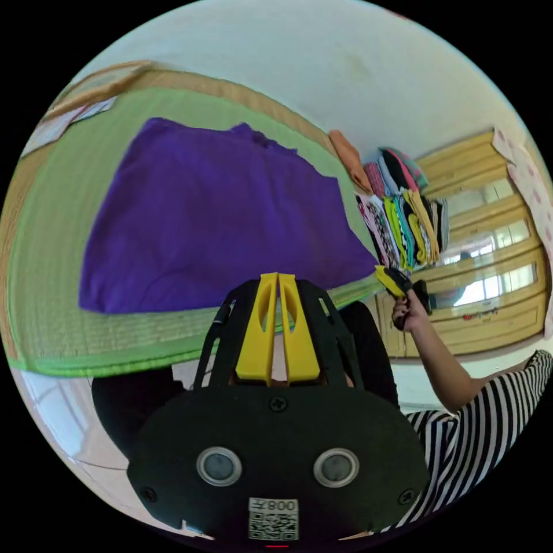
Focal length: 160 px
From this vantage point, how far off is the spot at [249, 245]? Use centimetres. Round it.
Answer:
27 cm
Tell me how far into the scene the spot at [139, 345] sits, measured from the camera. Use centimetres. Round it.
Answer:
16 cm
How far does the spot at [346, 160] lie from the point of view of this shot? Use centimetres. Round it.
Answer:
85 cm
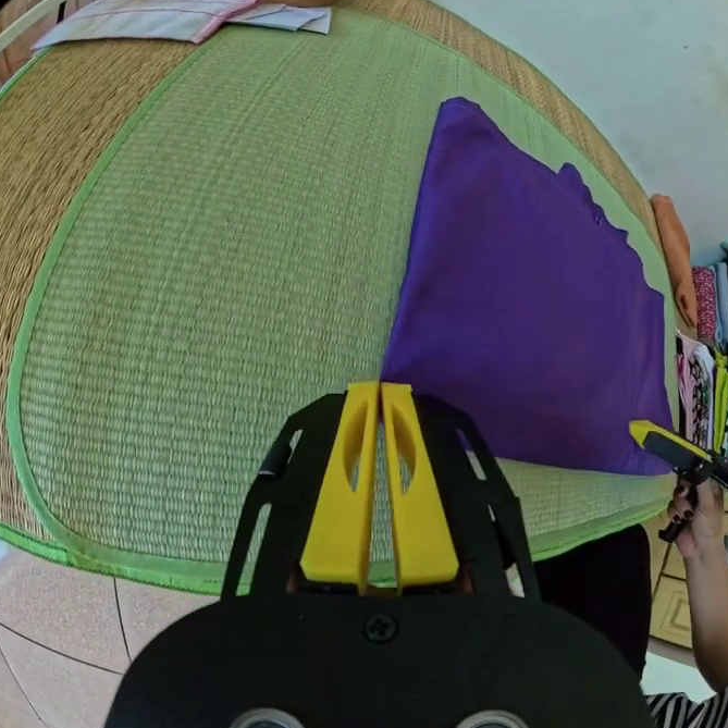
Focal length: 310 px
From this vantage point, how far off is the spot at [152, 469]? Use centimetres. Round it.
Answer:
17 cm
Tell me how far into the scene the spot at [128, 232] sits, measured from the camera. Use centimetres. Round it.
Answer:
18 cm
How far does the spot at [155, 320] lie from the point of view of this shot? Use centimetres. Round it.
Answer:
18 cm
